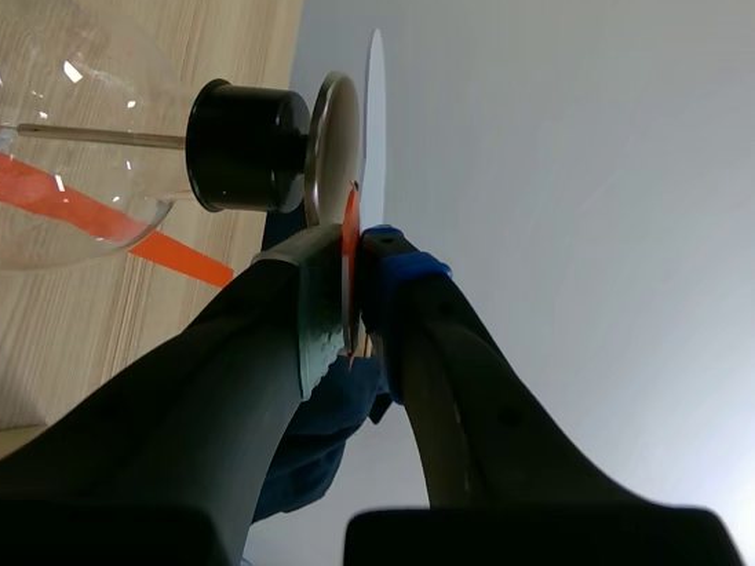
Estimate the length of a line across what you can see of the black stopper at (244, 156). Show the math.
True size: about 3.4 cm
Opposite edges: (240, 208), (251, 89)
Size in pixels = sqrt((251 - 240)^2 + (208 - 89)^2) = 120 px
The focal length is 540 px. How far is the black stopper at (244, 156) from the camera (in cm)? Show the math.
Depth = focal length * true size / size in pixels = 540 * 3.4 / 120 = 15.3 cm
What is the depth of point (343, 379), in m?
0.568
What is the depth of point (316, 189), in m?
0.145
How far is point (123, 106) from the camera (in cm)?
14.7
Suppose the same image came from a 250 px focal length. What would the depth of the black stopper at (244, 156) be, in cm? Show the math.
Depth = focal length * true size / size in pixels = 250 * 3.4 / 120 = 7.1 cm
